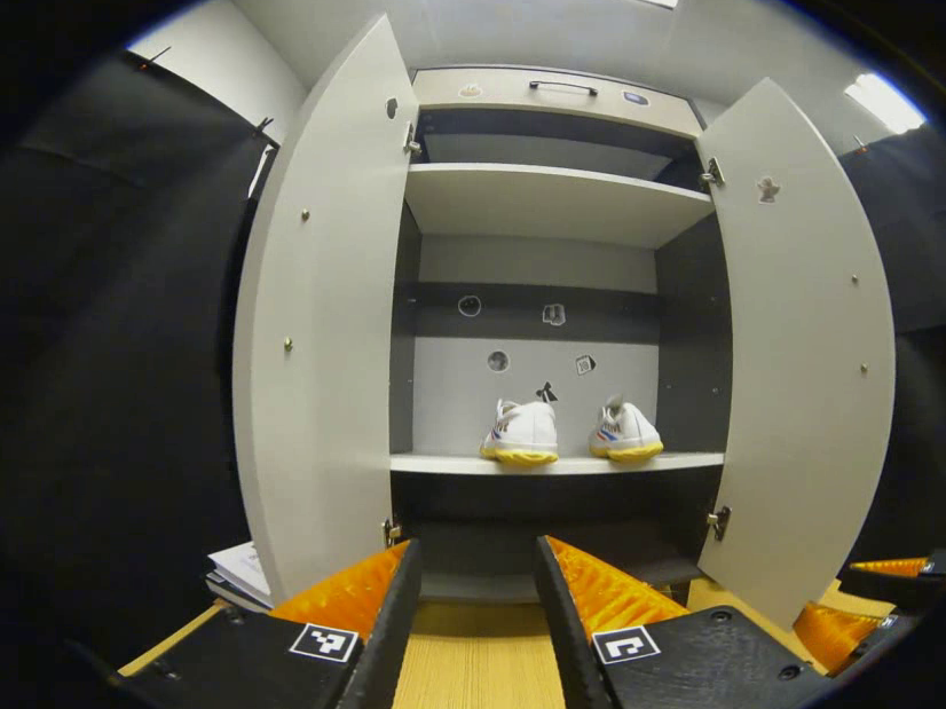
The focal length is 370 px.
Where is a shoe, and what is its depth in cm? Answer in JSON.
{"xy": [518, 443], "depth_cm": 36.0}
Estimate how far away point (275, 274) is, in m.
0.170
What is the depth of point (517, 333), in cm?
65.5
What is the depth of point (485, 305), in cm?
64.9
